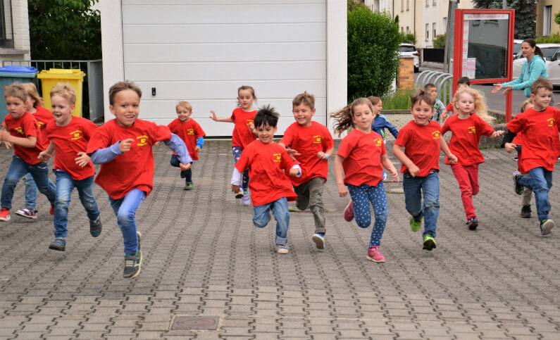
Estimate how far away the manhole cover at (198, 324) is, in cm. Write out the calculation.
Edge pixels: (171, 323), (219, 323)
True size ≈ 30.8 cm
Apparent size = 219 - 171 = 48 px
Focal length ≈ 770 px
Depth = focal length × true size / apparent size = 770 × 30.8 / 48 = 494.1 cm
